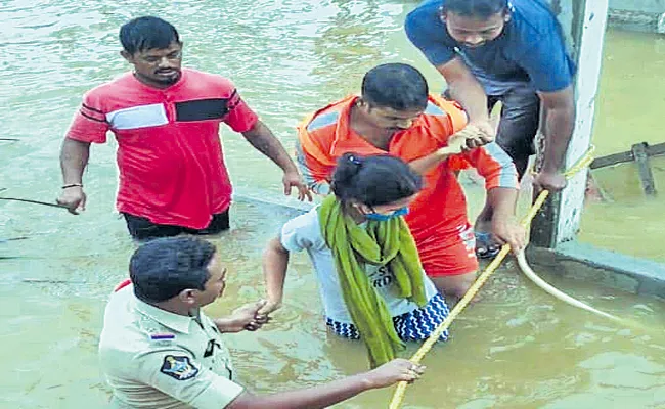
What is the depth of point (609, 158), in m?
5.59
